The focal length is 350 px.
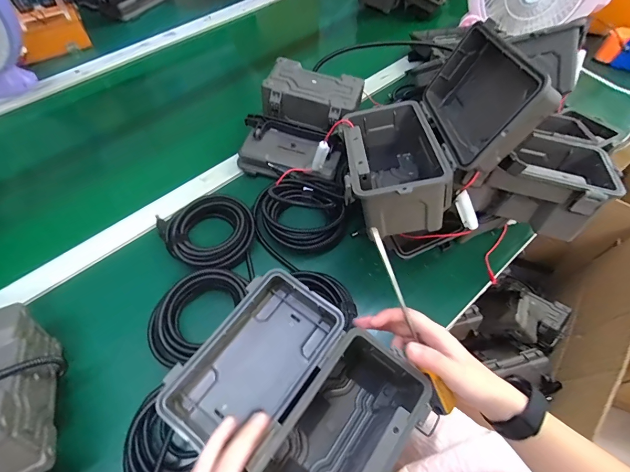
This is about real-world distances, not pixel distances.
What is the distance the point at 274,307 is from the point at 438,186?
0.219 m

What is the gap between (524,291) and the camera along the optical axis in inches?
35.63

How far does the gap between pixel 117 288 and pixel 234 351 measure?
24.0cm

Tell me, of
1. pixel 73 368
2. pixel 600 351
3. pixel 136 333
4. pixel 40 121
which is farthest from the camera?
pixel 40 121

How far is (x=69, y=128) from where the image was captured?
0.947 meters

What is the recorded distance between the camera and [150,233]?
527 mm

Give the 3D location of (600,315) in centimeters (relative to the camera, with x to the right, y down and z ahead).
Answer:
(82.4, 23.0, 97.9)

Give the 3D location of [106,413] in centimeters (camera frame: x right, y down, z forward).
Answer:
(-25.6, 21.8, 42.8)

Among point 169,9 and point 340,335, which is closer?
point 340,335

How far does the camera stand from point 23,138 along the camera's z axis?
2.851 ft

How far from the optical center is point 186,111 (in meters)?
1.112

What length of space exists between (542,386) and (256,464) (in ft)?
2.391

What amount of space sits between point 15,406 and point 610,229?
120.3 cm

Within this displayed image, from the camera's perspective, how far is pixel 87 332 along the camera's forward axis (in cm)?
46.3

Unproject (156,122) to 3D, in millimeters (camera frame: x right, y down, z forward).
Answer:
(-484, -346, 1082)

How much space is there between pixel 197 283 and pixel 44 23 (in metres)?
0.722

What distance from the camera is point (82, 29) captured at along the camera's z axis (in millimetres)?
794

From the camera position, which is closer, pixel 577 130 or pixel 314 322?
pixel 314 322

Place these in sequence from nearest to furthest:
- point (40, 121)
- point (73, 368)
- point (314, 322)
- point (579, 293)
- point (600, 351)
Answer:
1. point (314, 322)
2. point (73, 368)
3. point (600, 351)
4. point (40, 121)
5. point (579, 293)

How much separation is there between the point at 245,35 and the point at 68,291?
0.906 m

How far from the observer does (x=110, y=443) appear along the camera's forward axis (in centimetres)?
40.8

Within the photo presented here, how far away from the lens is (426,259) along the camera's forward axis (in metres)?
0.508

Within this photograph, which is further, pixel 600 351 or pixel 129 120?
pixel 129 120
